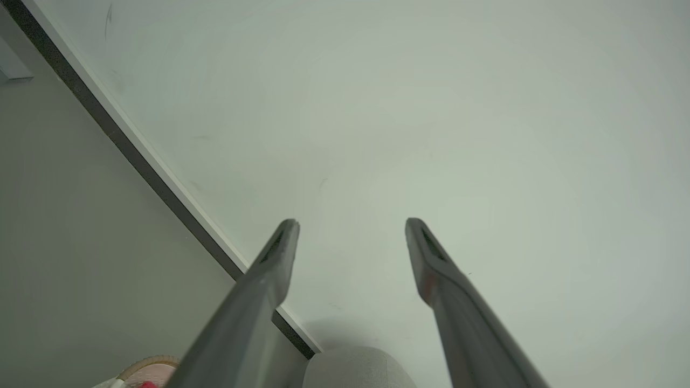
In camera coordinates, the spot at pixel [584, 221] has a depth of 24.0 inches.
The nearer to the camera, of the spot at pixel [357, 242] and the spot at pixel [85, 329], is the spot at pixel [85, 329].
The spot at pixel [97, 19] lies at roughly 17.9 inches from the camera.
